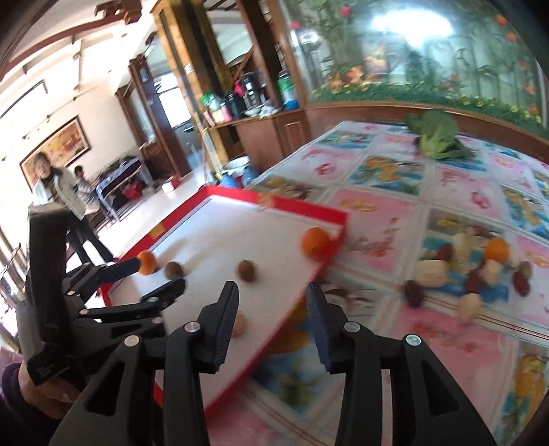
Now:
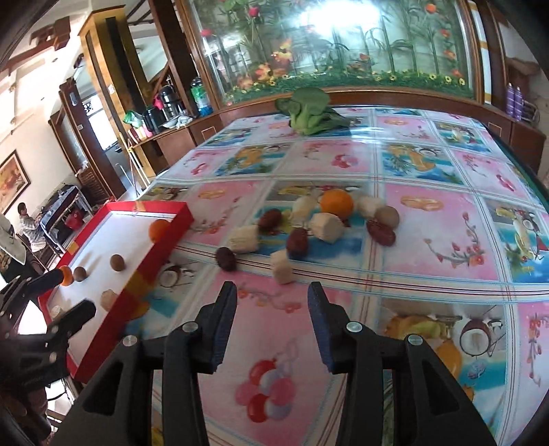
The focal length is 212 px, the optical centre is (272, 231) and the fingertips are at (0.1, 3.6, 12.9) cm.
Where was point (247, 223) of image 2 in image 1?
[419, 253]
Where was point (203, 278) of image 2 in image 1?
[385, 312]
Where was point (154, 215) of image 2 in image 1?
[295, 217]
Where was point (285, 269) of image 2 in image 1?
[474, 314]
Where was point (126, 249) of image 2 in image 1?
[249, 251]
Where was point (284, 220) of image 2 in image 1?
[452, 257]
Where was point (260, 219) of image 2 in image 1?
[437, 253]
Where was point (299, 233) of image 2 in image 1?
[474, 276]
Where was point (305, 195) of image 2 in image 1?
[463, 232]
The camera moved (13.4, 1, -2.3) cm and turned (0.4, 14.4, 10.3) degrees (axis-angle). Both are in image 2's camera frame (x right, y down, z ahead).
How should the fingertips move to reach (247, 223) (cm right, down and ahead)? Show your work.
Same point in image 1: (419, 253)
Lens distortion: too large to triangulate
Depth ≈ 24.3 cm
Right of the camera = (x − centre x) × depth ÷ focal length = (247 − 272) × 24.3 ÷ 212 = -2.9 cm
Down from the camera = (y − centre y) × depth ÷ focal length = (223 − 231) × 24.3 ÷ 212 = -0.9 cm
From the fingertips = (right, down, depth) − fingertips = (-2.9, -0.9, 24.3) − (0.1, 3.6, 12.9) = (-3.0, -4.5, 11.4) cm
If I closed now, would that point be between the fingertips? no
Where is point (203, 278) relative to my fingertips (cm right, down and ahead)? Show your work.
Same point in image 1: (385, 312)
Lens distortion: too large to triangulate
Depth ≈ 19.8 cm
Right of the camera ≈ -6.7 cm
Down from the camera ≈ 4.6 cm
From the fingertips = (right, down, depth) − fingertips = (-6.7, 4.6, 19.8) − (0.1, 3.6, 12.9) = (-6.8, 1.0, 6.9) cm
If I closed now, would that point be between the fingertips? no
